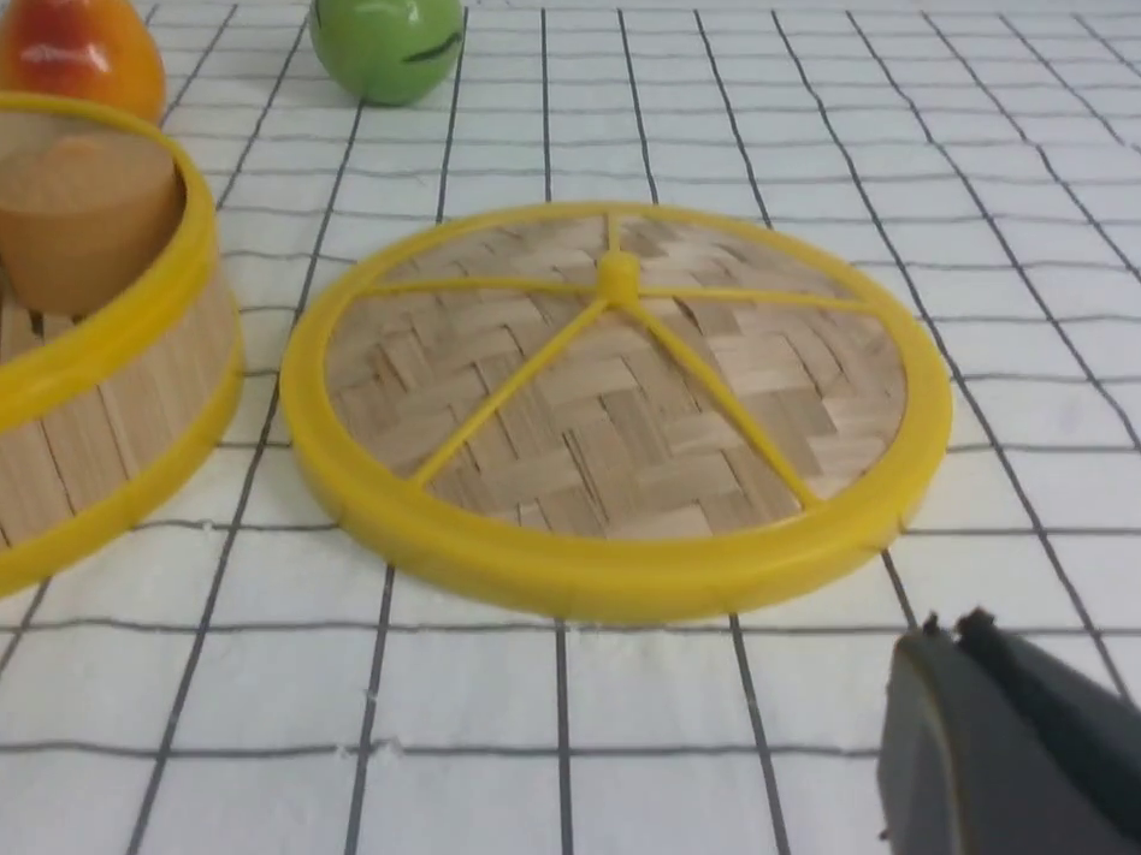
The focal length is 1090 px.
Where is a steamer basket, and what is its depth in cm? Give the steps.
Position in the image: (618, 398)
Opposite edges: (281, 380), (945, 444)
Size in the image = √((945 − 281)² + (444 − 380)²) = 667 px
Real size ≈ 20.8 cm
Depth = focal length × real size / size in the image = 1090 × 20.8 / 667 = 34.0 cm
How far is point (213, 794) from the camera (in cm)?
25.6
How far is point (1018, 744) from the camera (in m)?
0.088
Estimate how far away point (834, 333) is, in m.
0.365
